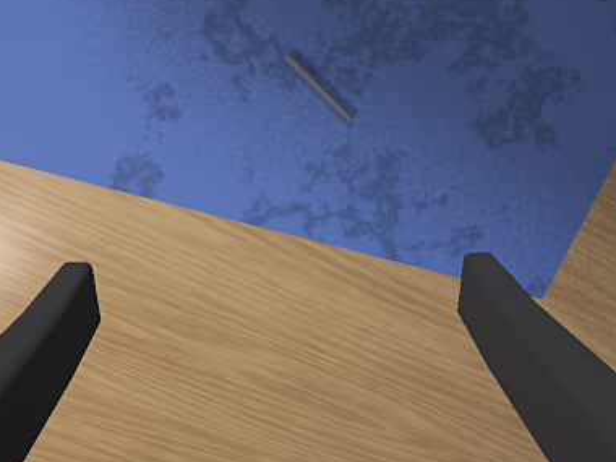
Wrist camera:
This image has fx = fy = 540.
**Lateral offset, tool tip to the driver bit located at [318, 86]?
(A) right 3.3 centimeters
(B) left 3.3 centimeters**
A

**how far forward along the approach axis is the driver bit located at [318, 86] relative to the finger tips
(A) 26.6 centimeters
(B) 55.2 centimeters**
A

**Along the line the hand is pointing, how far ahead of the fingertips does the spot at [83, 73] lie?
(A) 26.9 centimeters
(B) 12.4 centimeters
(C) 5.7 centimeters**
A

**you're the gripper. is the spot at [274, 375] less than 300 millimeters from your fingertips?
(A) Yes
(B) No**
B

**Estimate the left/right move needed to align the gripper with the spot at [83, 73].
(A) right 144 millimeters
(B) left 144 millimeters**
B

